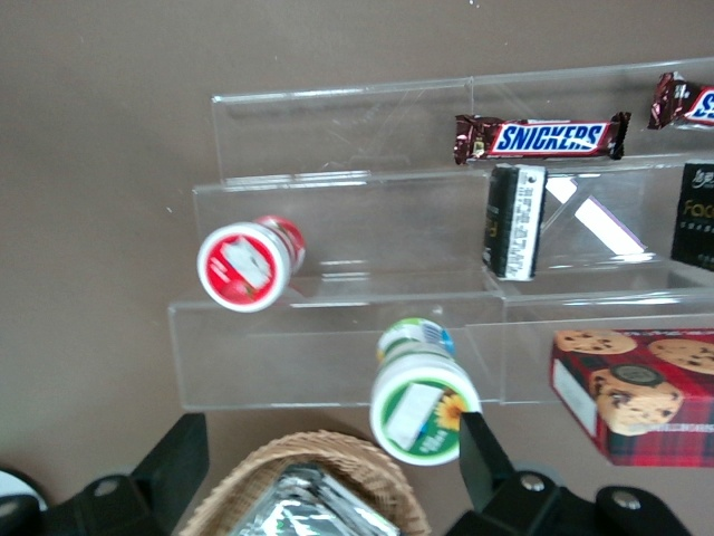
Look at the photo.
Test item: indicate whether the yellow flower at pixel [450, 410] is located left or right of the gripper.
I'm going with right.
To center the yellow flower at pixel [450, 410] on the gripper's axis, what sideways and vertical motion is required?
Move the gripper 53mm right and 24mm down.
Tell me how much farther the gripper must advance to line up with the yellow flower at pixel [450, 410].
The yellow flower at pixel [450, 410] is 55mm ahead.
